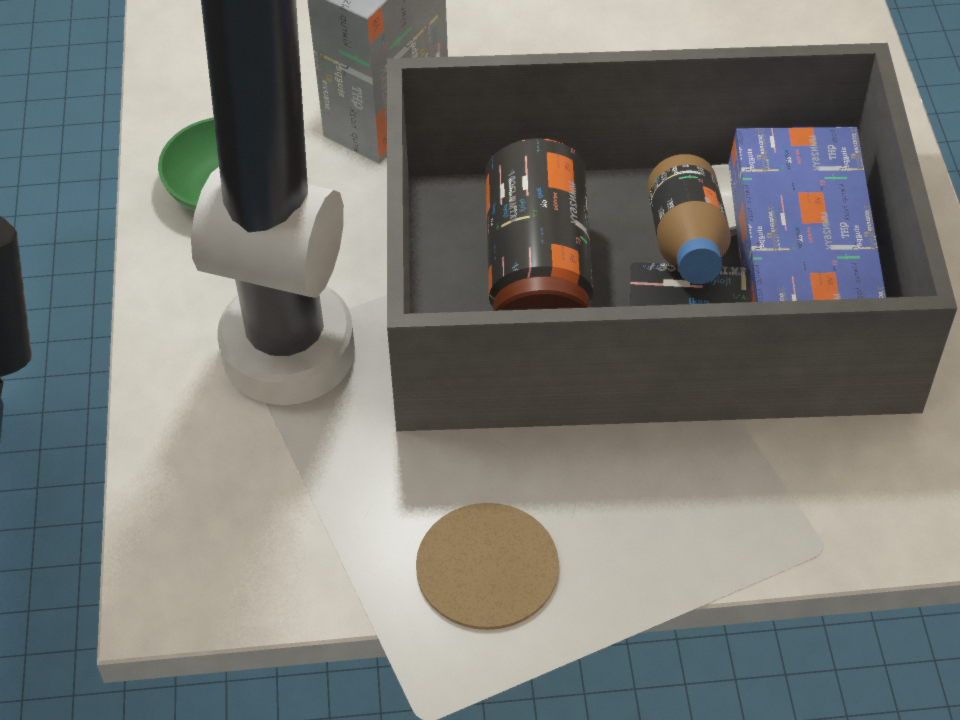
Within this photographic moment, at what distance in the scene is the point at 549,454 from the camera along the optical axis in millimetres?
1214

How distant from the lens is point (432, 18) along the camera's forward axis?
4.441ft

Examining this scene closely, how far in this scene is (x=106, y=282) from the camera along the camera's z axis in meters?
2.172

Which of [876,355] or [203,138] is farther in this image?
[203,138]

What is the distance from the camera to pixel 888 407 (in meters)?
1.225

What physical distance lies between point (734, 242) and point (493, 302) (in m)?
0.223

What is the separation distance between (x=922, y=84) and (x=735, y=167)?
47.00 inches

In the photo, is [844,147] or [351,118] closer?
[844,147]

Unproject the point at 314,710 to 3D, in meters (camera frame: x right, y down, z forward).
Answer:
(-0.175, 0.371, 1.808)

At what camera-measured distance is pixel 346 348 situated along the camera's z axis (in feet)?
4.058

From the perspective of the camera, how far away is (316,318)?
4.000 ft

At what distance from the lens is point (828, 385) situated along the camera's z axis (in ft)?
3.941

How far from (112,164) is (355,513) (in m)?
1.241

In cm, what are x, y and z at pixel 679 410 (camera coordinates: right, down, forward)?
(14.2, 3.6, 121.9)

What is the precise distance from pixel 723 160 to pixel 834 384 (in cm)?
25.5

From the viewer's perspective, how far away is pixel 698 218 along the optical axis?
1194 millimetres

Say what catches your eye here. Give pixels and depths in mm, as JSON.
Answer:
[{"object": "coaster", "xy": [487, 566], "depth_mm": 1154}, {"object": "box", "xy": [804, 214], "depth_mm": 1237}]

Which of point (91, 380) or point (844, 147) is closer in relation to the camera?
point (844, 147)
